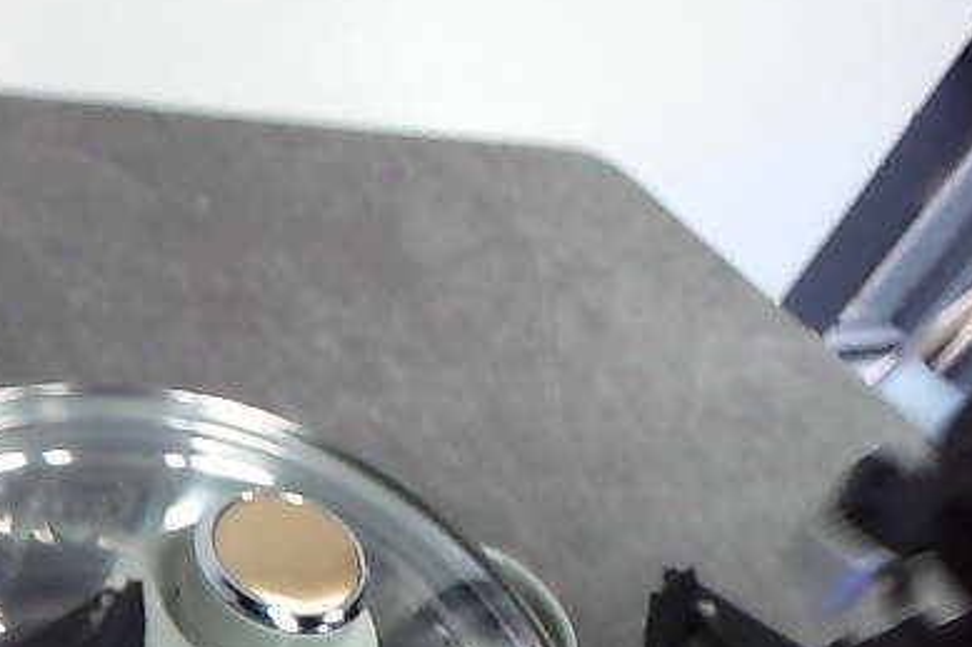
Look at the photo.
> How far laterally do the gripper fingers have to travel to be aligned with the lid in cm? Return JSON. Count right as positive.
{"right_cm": -11.8}
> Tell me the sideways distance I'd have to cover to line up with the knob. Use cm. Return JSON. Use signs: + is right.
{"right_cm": -2.9}
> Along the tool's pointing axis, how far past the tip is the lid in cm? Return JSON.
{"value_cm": 20.3}
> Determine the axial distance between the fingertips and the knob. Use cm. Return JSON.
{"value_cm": 12.7}
